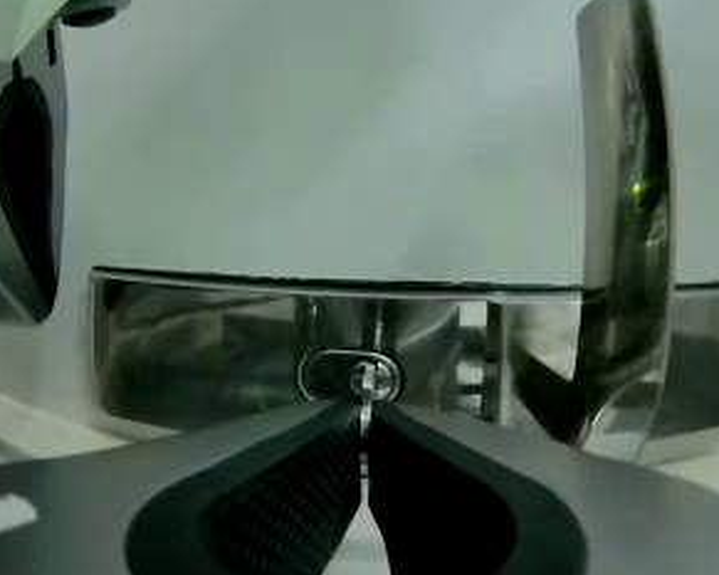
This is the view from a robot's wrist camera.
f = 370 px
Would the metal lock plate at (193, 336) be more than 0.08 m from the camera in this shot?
yes
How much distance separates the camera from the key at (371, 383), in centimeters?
14.0 cm
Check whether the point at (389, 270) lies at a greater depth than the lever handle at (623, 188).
yes
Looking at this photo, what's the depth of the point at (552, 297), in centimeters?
13.7 cm
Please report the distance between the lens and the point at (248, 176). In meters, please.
0.150 m
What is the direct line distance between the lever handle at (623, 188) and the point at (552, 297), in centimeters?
6.7 cm
